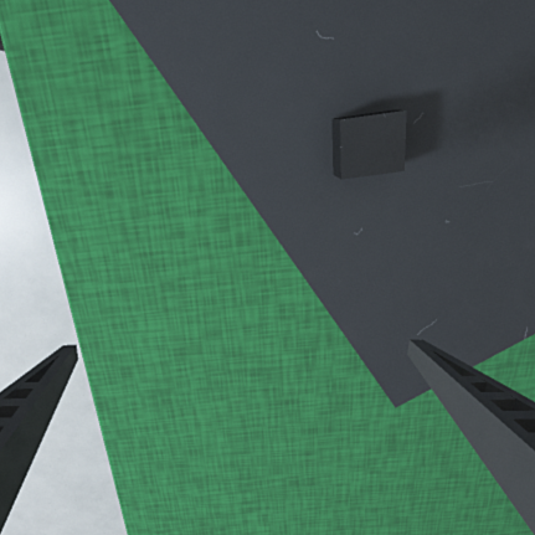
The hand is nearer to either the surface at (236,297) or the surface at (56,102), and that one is the surface at (236,297).
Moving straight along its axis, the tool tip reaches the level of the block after 8.7 cm.
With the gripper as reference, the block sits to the right.
